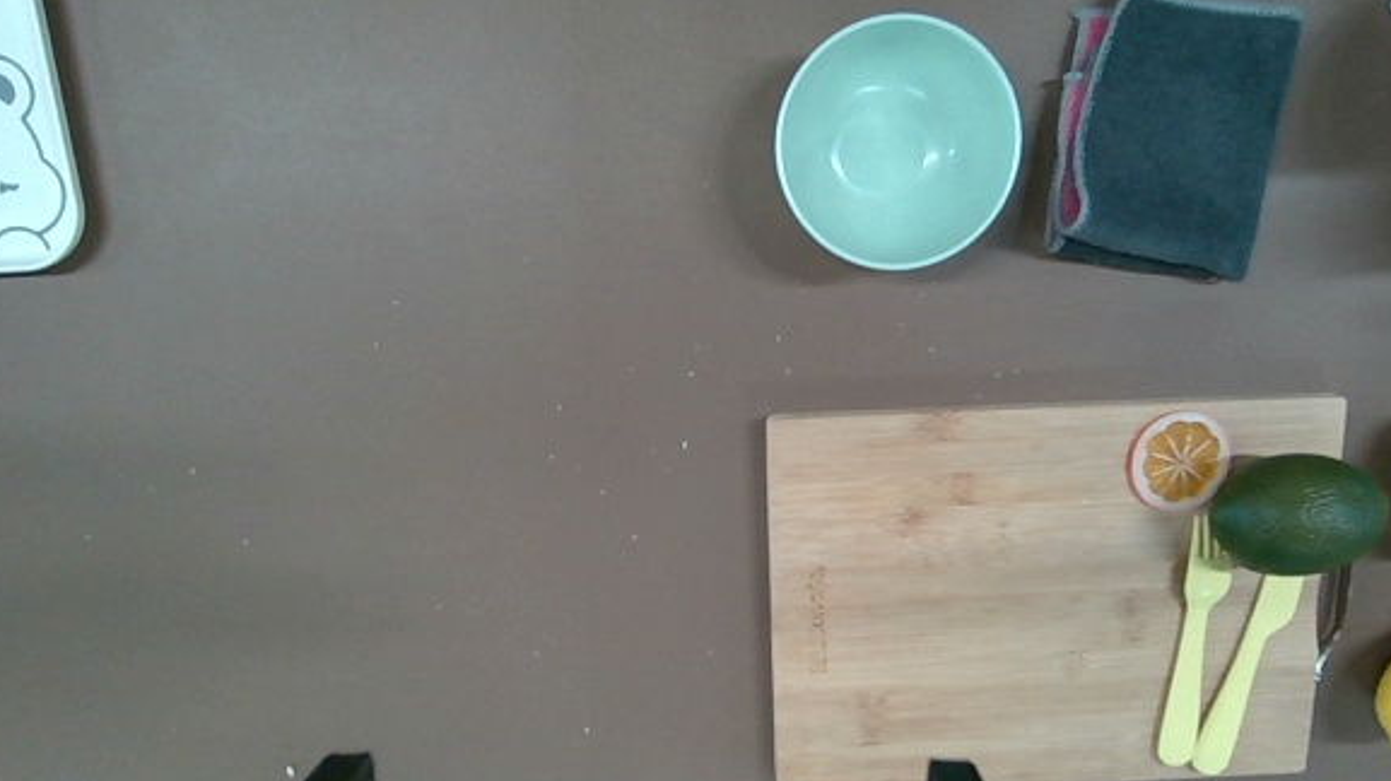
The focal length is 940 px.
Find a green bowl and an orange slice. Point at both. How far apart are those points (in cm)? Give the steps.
Green bowl: pixel (902, 138), depth ≈ 48.9 cm
Orange slice: pixel (1184, 461), depth ≈ 52.4 cm
Gap in the image plane ≈ 23.8 cm
Depth gap = 52.4 − 48.9 = 3.5 cm
Distance = √(gap in the image plane² + depth gap²) = √(23.8² + 3.5²) = 24.1 cm
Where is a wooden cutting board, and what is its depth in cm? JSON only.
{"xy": [984, 611], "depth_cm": 54.7}
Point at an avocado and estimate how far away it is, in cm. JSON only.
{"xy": [1298, 512], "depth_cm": 47.8}
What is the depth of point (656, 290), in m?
0.520
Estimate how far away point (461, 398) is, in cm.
53.2
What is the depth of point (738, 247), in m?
0.515
